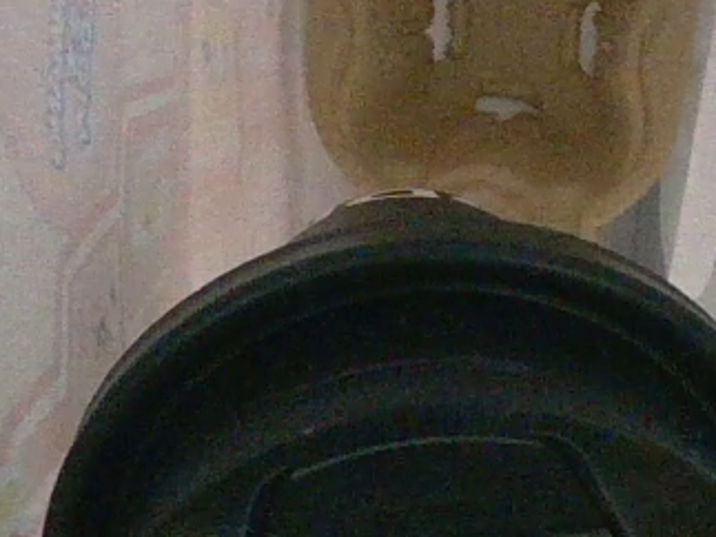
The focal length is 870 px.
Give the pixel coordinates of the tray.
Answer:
(502,16)

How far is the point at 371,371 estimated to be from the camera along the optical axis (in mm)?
78

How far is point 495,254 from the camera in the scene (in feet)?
0.273

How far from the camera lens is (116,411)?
0.089 meters

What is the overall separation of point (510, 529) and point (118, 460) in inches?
1.63

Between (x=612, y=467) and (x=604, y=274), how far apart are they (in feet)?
0.065

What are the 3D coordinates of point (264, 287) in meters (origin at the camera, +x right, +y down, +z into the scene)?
(-0.009, 0.002, 0.085)

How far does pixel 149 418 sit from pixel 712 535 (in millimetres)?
56

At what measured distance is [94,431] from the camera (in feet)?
0.293

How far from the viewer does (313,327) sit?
0.283ft

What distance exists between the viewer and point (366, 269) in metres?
0.084

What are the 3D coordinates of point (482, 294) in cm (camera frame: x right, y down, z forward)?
(1.2, 0.3, 8.5)

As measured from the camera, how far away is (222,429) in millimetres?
79

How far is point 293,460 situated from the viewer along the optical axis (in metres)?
0.073
